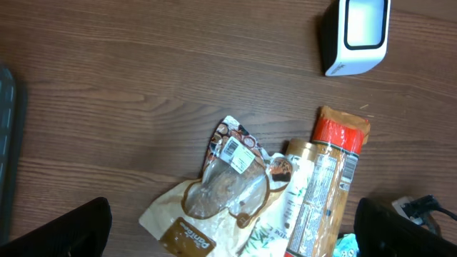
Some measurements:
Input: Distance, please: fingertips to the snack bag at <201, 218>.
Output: 268 mm
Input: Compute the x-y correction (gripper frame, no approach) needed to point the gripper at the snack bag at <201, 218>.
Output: left: 41 mm and down: 197 mm
